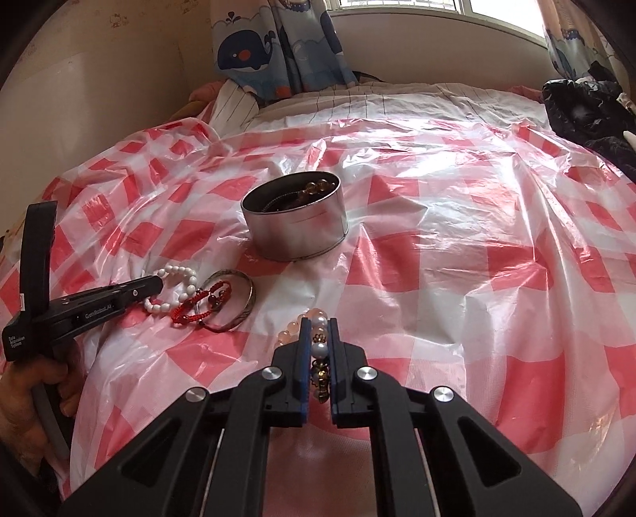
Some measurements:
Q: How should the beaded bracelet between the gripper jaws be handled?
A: It should be gripped gently and lifted slowly so that its string does not snap.
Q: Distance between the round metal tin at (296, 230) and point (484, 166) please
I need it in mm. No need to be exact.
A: about 270 mm
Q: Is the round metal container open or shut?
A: It is open.
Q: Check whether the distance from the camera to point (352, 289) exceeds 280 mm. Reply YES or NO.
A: NO
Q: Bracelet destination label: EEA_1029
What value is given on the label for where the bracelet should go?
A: The destination label gives the value EEA_1029.
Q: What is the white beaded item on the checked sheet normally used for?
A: It is normally worn around the wrist as jewellery.
